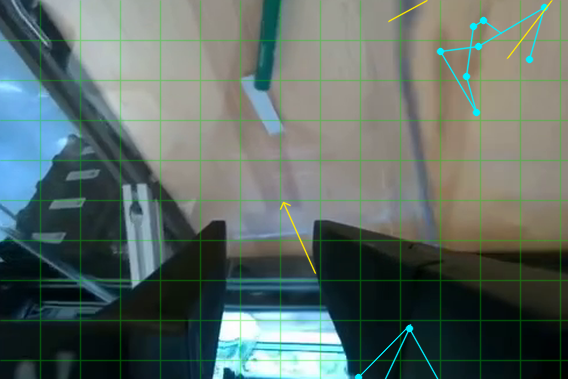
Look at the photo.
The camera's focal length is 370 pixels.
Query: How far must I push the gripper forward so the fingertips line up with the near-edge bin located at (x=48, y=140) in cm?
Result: 15.3
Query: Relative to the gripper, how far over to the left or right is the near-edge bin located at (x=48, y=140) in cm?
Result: 14.8 to the left
